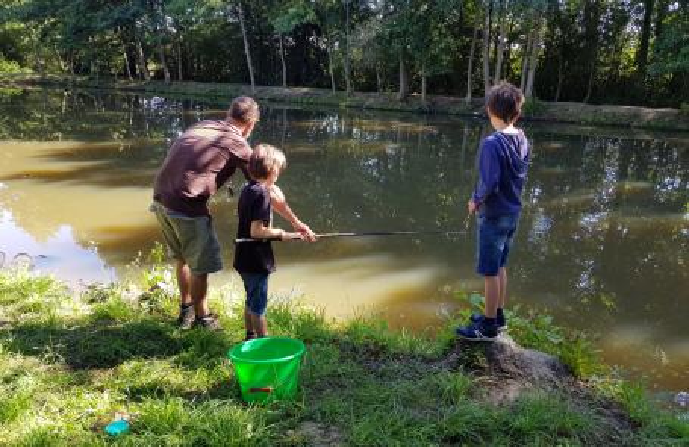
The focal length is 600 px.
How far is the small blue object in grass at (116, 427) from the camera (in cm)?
289.5
